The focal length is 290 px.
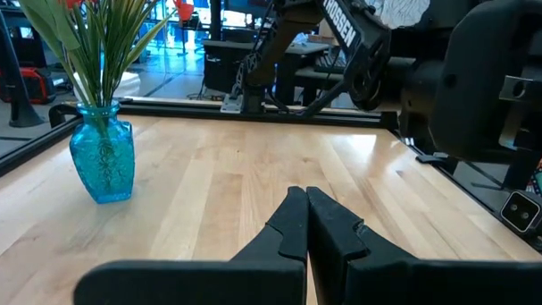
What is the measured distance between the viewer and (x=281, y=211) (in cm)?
8.3

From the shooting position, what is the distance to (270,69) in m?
0.65

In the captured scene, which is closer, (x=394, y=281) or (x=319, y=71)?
(x=394, y=281)

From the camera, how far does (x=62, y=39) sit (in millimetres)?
284

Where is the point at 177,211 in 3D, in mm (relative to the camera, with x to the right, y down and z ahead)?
(-122, 77, 378)

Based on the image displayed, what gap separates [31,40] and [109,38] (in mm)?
4235

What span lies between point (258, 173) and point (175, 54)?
160.12 inches

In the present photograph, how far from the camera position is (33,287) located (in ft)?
0.86

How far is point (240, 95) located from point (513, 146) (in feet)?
2.28

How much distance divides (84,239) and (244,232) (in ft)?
0.58

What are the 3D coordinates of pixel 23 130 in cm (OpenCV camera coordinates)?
(-246.7, -22.2, 292.1)

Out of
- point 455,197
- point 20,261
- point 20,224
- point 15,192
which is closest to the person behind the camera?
point 20,261

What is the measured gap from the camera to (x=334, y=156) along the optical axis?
22.72 inches

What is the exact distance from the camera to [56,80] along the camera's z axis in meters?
3.65

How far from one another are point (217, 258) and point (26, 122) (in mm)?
3813

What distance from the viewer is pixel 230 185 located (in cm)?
44.6

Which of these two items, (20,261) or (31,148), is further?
(31,148)

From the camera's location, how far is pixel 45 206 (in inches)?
14.53

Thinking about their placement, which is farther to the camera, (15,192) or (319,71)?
(319,71)

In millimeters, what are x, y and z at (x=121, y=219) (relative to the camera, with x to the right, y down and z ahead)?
(-182, 82, 355)

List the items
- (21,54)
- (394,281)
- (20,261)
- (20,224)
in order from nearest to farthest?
(394,281) → (20,261) → (20,224) → (21,54)

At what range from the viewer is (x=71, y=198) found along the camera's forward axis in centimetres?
38.8

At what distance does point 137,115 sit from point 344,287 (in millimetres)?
771
